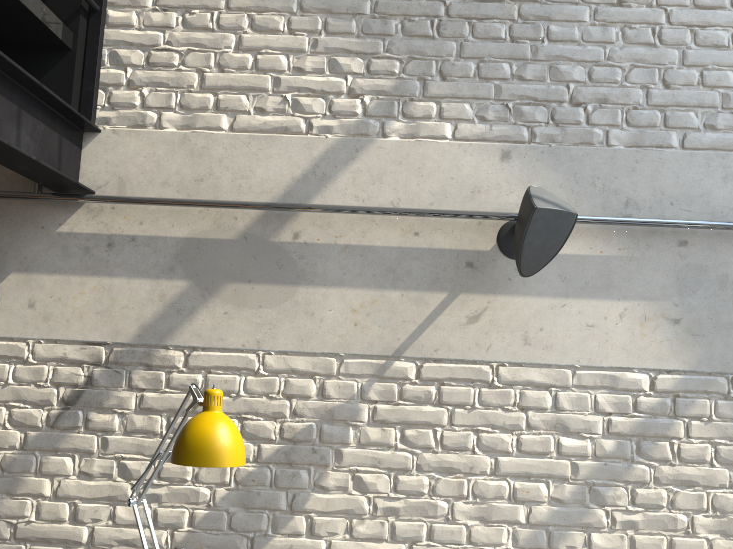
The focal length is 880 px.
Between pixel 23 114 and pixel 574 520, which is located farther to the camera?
pixel 574 520

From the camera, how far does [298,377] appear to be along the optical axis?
3115 millimetres

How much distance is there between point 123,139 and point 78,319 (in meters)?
0.67

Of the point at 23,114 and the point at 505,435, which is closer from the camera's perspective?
the point at 23,114

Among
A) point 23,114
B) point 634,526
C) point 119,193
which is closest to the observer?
point 23,114

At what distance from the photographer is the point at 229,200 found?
3143mm

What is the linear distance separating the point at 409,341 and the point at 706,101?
1.37 meters

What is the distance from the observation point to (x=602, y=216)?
3.07 meters

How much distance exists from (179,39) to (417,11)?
887 mm

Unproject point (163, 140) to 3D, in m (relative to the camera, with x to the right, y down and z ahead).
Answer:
(-0.74, -0.49, 3.22)

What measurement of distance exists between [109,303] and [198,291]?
320 mm

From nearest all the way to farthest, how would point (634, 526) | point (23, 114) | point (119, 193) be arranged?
point (23, 114)
point (634, 526)
point (119, 193)

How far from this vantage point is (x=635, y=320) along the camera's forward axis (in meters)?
3.07

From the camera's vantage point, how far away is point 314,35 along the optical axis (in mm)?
3247

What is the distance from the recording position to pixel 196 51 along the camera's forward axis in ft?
10.7

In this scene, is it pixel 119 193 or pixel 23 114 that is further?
pixel 119 193

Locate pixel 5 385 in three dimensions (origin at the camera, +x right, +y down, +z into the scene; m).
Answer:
(-1.27, 0.39, 3.16)

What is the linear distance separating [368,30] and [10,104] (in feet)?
4.20

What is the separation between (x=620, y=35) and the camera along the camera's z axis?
126 inches

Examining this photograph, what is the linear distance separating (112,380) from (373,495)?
1.00 meters

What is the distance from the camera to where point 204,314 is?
124 inches

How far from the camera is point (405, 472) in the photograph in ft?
10.0

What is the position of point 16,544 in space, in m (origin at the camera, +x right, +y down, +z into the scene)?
(-1.20, 0.93, 3.10)
